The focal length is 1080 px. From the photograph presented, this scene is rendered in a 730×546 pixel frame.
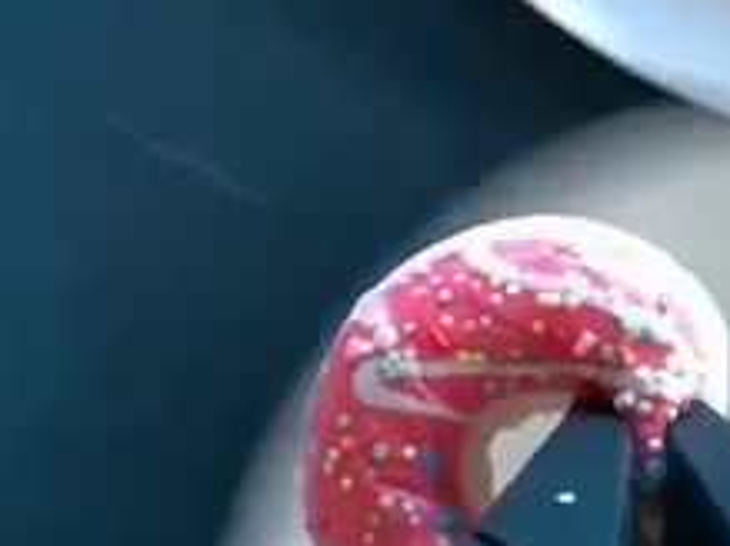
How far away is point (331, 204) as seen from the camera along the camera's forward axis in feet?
0.654

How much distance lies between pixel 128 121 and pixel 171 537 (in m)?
0.073

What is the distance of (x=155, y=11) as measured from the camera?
19.8 cm

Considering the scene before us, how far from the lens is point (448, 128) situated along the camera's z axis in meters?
0.201

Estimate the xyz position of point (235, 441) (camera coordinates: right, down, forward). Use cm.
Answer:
(-2.2, 2.9, 19.6)

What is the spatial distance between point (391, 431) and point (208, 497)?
0.311 feet

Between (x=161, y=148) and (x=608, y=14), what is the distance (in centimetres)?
8.2

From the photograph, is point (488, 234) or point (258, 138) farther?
point (258, 138)

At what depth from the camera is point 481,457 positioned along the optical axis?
10.6 cm

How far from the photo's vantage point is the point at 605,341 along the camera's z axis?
0.101 m

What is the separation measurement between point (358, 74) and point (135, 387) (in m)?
0.068

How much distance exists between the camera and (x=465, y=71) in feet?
0.663

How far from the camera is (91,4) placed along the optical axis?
0.649 feet

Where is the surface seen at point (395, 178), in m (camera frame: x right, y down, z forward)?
(0.006, -0.017, 0.200)

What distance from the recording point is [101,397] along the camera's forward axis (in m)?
0.195

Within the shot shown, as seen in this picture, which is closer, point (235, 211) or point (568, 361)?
point (568, 361)

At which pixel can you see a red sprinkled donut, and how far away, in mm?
(498, 411), 105 mm
